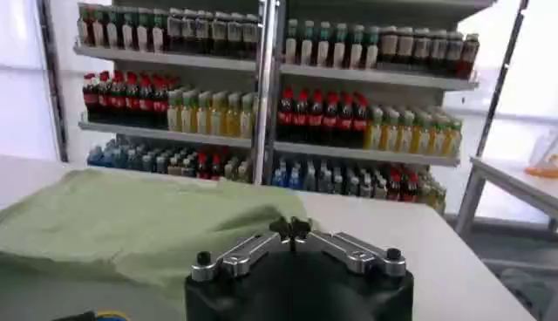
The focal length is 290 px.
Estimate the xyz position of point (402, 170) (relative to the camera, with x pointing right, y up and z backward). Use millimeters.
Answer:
(626, -23, -1504)

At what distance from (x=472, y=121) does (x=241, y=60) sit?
1.440 metres

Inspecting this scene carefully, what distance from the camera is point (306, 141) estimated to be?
138.5 centimetres

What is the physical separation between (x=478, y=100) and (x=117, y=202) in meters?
1.953

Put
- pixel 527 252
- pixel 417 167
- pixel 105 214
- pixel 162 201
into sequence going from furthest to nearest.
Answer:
pixel 527 252 > pixel 417 167 > pixel 162 201 > pixel 105 214

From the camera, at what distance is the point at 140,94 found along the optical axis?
1390 millimetres

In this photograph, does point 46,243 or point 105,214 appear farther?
point 105,214

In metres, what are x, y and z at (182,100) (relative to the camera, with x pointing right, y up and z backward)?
(-0.488, 0.319, -1.408)

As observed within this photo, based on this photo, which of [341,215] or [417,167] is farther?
[417,167]

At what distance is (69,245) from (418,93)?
167.6 cm

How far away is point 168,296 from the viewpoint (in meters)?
0.360

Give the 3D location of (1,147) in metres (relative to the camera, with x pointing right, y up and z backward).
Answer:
(-2.137, 0.139, -2.175)

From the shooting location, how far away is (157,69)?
64.41 inches

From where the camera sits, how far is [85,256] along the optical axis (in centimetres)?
40.6

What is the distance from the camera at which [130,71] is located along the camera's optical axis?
5.438ft

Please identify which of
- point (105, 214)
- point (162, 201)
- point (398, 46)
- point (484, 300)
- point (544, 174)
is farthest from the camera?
point (398, 46)

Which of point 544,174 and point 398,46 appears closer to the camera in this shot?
point 544,174

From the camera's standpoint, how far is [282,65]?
4.220 feet

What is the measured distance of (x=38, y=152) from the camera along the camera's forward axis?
2.176m

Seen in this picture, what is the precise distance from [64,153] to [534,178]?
2.769 metres

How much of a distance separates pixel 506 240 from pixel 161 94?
2462 mm

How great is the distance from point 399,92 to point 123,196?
148.3 cm

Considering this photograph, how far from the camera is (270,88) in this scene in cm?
124.9
